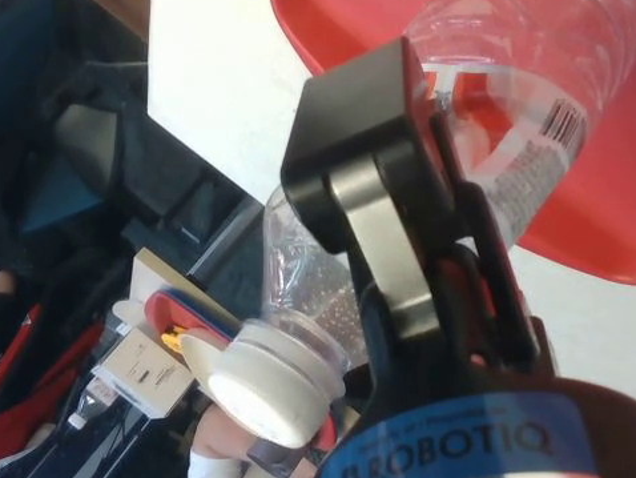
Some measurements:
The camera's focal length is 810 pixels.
How far off is the bottle at (546, 44) from whoever took this picture? Use centimeters. -> 24.4 centimetres.
How far off is the spot at (323, 43) from whoever took this picture? Use centimeters. -> 43.7 centimetres.
How far off is the spot at (37, 145) from whoever took this picture? Use centimeters. -> 202.6 centimetres.
How far off is the spot at (224, 187) from whoever took this picture? Use centimeters. -> 158.2 centimetres.
